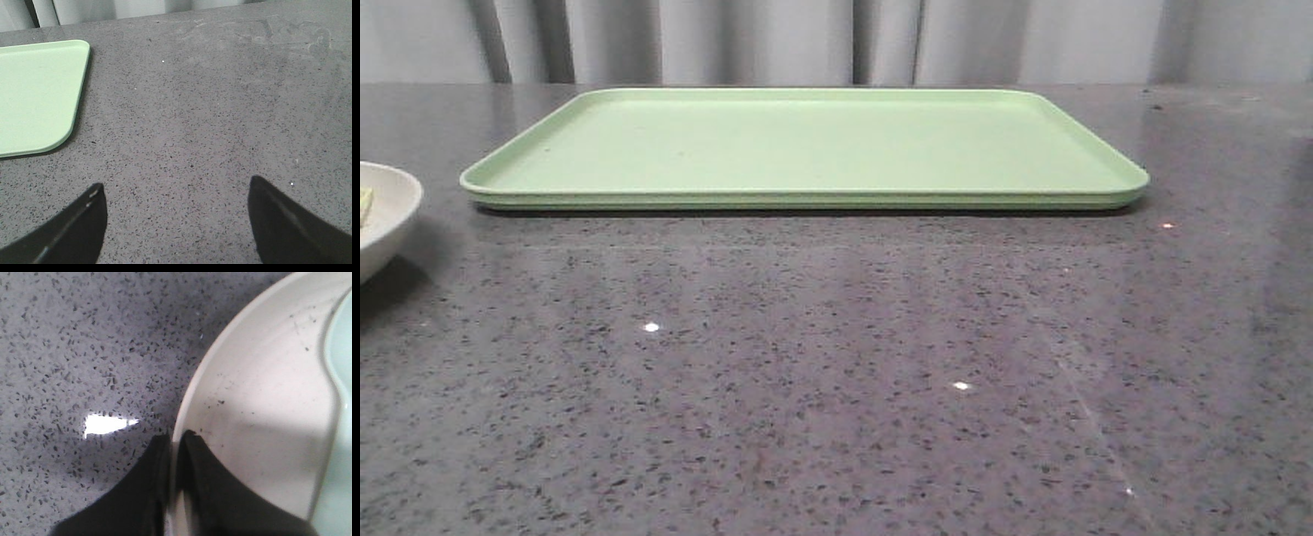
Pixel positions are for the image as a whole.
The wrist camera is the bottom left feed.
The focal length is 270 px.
Question: How far apart are the plate seen at (258,409) and the pale blue-green utensil seen at (341,381) in real space, point to point?
a) 2.2 centimeters
b) 4.3 centimeters
Answer: b

Question: Depth reading at the point at (80,360)?
a) 67.0 centimeters
b) 13.9 centimeters
c) 30.6 centimeters
Answer: b

Question: Tell me if the point at (38,434) is nearer to the camera than 20 centimeters.
a) No
b) Yes
Answer: b

Question: For my depth test, please say which of the pale blue-green utensil seen at (341,381) and the point at (144,504) is the farther object.
a) the pale blue-green utensil seen at (341,381)
b) the point at (144,504)
Answer: a

Question: At what distance from the camera does the plate seen at (258,409) appear?
a) 28.5 centimeters
b) 3.4 centimeters
c) 14.0 centimeters
d) 6.9 centimeters
Answer: c

Question: How far back from the lens is the point at (67,339)?
a) 13.9 centimeters
b) 6.4 centimeters
c) 2.9 centimeters
Answer: a

Question: distance camera the point at (209,368)
a) 25.1 centimeters
b) 13.4 centimeters
Answer: b

